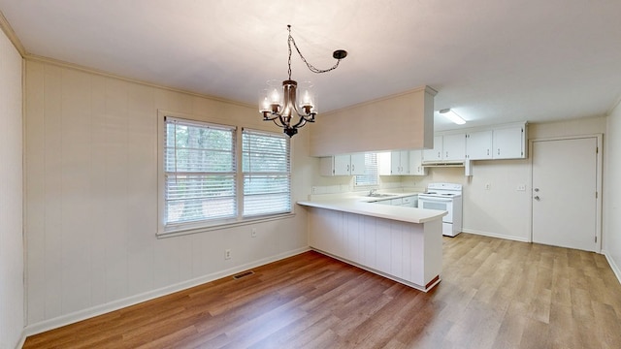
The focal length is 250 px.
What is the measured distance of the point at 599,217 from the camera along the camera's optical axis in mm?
4199

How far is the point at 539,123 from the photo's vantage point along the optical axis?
4727 mm

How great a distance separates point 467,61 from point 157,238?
12.0ft

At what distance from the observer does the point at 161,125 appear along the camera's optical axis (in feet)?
9.31

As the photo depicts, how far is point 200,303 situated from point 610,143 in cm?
629

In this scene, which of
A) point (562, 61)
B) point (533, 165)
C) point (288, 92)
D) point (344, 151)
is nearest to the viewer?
point (288, 92)

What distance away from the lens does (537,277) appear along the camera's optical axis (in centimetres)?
325

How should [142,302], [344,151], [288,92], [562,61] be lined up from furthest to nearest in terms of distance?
[344,151]
[142,302]
[562,61]
[288,92]

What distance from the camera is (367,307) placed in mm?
2564

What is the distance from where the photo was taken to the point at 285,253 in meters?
4.02

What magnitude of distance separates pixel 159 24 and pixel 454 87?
115 inches

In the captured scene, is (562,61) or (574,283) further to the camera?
(574,283)

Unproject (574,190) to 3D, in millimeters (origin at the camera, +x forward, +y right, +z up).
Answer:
(4395, 4720, -286)

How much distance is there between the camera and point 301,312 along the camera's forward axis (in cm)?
248

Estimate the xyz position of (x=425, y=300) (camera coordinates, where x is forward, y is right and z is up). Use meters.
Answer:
(2.70, 1.26, -1.38)

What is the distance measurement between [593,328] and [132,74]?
500 cm

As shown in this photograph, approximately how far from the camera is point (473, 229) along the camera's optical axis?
551 cm

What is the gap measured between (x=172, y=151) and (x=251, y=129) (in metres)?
1.10

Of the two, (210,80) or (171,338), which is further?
(210,80)

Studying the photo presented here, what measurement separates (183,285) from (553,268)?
510cm

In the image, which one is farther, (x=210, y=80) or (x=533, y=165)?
(x=533, y=165)

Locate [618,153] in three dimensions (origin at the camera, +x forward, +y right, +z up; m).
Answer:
(3.29, 4.12, 0.28)

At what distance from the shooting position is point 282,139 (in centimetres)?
400
